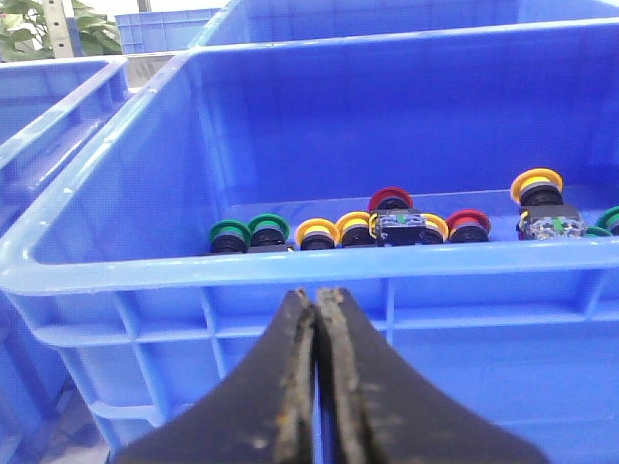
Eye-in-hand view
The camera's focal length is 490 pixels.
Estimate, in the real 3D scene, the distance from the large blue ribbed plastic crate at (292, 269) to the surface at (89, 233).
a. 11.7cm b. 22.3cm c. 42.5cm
a
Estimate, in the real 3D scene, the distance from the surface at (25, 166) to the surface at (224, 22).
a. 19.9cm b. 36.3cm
b
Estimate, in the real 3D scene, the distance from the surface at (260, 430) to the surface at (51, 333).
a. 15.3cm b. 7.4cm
a
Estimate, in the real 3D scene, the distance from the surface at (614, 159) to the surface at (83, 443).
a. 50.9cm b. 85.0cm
a
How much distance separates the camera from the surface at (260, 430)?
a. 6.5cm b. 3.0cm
a
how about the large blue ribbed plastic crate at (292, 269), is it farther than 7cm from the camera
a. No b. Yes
b
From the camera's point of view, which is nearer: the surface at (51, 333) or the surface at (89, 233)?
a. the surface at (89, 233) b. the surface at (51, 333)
b
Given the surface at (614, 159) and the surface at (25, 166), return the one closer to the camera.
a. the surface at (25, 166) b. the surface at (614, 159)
a
